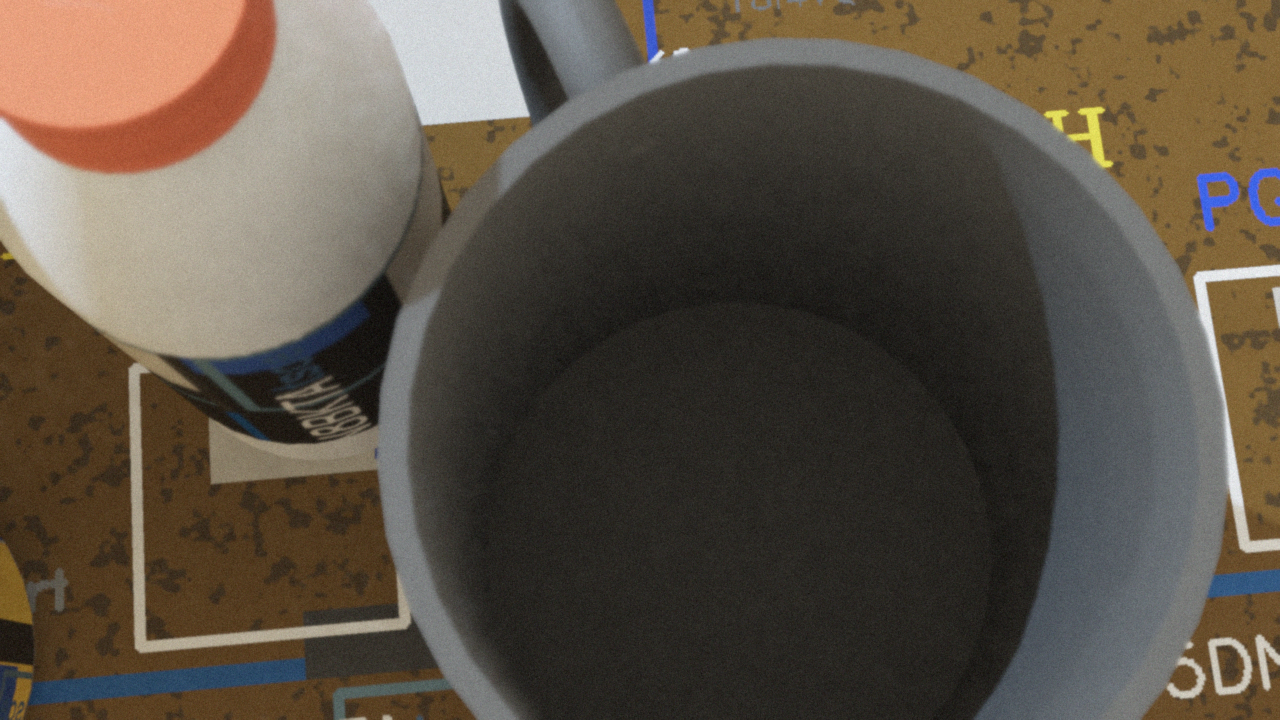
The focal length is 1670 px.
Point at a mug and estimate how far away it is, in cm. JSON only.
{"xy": [796, 400], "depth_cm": 26.9}
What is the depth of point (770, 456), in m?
0.267
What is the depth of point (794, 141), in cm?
20.0
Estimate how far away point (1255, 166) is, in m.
0.283
